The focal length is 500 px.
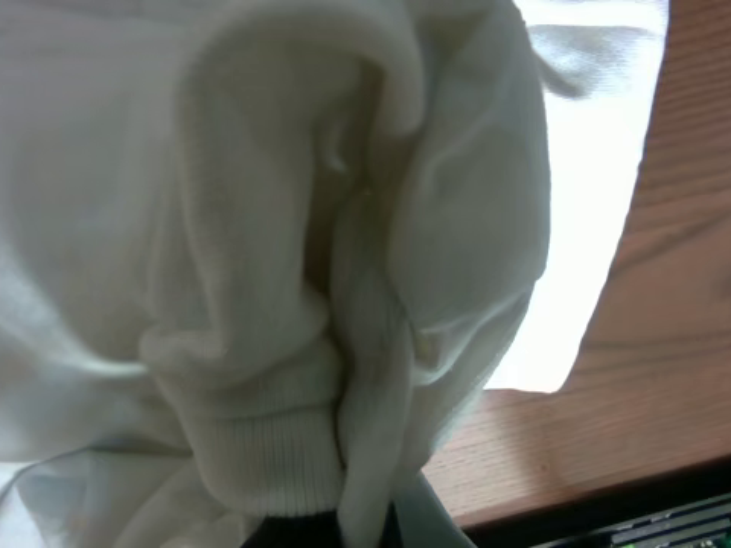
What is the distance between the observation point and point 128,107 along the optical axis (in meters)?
0.16

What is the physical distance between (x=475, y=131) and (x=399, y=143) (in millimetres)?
14

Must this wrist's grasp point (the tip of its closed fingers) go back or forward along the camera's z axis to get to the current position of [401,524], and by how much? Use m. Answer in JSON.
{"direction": "back", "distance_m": 0.037}

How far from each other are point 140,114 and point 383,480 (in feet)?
0.48

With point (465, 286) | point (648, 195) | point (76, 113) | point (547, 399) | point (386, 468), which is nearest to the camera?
point (386, 468)

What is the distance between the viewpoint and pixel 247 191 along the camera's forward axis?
8.4cm

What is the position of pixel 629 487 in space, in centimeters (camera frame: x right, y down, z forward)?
(17.9, 14.5, 33.4)

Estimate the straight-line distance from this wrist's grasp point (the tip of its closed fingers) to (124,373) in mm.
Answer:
122

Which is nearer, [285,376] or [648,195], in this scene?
[285,376]

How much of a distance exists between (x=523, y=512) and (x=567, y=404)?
10.2cm

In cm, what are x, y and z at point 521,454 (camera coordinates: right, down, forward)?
(9.4, 10.8, 29.7)

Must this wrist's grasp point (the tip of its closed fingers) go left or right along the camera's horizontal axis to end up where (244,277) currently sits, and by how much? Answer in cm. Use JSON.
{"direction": "left", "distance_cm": 1.8}

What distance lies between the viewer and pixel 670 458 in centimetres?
32.3

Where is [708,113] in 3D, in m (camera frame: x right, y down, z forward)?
(0.136, -0.064, 0.195)

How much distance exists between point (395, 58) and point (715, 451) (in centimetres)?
36.4

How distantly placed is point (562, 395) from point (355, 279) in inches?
8.81

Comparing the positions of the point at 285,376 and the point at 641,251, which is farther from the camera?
the point at 641,251

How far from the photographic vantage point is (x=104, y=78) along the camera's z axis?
0.16 m

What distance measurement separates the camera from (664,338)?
0.26m

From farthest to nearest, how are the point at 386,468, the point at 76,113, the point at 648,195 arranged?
the point at 648,195 > the point at 76,113 > the point at 386,468

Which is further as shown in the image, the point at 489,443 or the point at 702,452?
the point at 702,452

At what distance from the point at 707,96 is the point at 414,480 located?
20.0cm

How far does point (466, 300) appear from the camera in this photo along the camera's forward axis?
0.306ft

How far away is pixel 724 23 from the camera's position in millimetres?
177

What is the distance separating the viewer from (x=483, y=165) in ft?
0.30

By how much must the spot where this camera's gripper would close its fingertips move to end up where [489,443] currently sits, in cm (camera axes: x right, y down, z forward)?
(7.4, 6.4, 19.1)

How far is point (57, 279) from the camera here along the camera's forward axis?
0.18 meters
